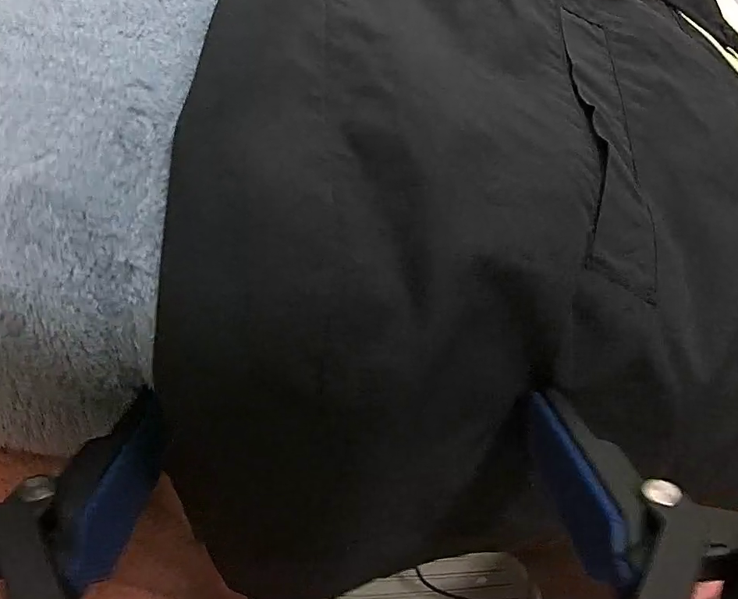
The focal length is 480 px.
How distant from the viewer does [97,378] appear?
8.4cm

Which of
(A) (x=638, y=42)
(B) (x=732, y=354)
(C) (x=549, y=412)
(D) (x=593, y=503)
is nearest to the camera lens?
(D) (x=593, y=503)

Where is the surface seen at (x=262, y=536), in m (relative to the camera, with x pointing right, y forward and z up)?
(-0.022, 0.092, -0.052)

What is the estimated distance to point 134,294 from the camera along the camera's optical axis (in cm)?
8.5

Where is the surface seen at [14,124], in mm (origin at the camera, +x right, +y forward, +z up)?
(-79, 79, 38)

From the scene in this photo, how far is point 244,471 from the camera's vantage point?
8.8 centimetres

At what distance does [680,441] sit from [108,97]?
176 millimetres

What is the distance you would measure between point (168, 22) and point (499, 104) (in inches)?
3.60

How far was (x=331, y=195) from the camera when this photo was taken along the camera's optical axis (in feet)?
0.295

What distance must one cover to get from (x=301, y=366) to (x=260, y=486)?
27 mm

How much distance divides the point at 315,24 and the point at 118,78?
1.96 inches

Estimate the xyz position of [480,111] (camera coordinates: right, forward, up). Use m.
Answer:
(0.029, 0.111, 0.047)

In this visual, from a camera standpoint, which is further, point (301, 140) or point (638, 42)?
point (638, 42)

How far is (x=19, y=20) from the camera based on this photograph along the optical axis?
0.086 metres

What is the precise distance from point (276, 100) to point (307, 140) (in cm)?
1.2

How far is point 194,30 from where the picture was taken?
0.103 metres

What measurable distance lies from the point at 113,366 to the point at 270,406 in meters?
0.033

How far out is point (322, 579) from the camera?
9.8 cm

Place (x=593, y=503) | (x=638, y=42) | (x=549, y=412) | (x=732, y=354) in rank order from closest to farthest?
(x=593, y=503) < (x=549, y=412) < (x=732, y=354) < (x=638, y=42)

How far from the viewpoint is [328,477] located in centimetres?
9.0

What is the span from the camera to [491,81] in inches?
4.73

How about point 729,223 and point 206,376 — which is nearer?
point 206,376

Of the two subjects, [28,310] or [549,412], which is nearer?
[28,310]
